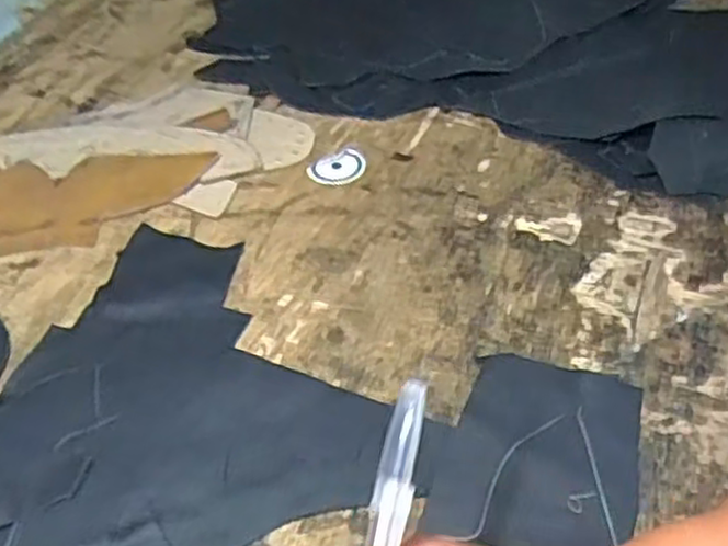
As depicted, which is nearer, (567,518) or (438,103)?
(567,518)

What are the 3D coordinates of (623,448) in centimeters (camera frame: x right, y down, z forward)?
(12.7, 8.7, 37.0)

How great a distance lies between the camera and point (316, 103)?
2.028 feet

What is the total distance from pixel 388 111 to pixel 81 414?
1.027 feet

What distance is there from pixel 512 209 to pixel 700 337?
0.495ft

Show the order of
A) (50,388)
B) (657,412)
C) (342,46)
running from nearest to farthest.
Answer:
1. (657,412)
2. (50,388)
3. (342,46)

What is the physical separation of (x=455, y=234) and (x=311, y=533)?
214mm

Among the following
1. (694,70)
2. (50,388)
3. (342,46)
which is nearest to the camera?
(50,388)

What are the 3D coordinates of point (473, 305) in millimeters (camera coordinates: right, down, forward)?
(64, 19, 455)

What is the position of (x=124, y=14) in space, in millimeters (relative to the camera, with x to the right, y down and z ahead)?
(-204, -225, 748)

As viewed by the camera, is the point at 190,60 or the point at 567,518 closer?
the point at 567,518

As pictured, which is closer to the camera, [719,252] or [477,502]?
[477,502]

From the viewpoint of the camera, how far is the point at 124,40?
0.716 m

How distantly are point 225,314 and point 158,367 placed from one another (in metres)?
0.048

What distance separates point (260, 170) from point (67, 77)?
0.215 m

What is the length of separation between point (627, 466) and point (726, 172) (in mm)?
246

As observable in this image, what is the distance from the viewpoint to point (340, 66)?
2.128 feet

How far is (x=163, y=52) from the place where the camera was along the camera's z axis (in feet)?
2.280

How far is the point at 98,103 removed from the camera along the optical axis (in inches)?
25.27

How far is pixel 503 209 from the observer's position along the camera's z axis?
51.2cm

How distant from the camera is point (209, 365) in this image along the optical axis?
0.439 metres

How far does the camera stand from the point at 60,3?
0.788 m

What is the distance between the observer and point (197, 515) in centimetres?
37.5
